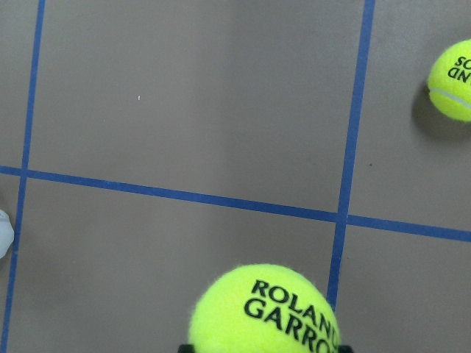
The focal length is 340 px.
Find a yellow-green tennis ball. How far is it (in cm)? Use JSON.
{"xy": [262, 308], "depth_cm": 13.5}
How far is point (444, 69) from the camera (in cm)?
28.1
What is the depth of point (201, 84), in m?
0.383
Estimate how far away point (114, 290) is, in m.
0.405
